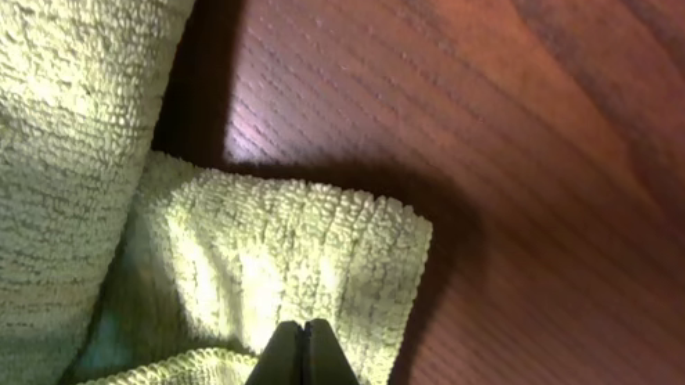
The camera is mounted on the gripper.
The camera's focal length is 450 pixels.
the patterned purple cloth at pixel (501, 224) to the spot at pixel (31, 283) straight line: Patterned purple cloth not visible.
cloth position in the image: (43, 180)
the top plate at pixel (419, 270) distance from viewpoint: Not visible.
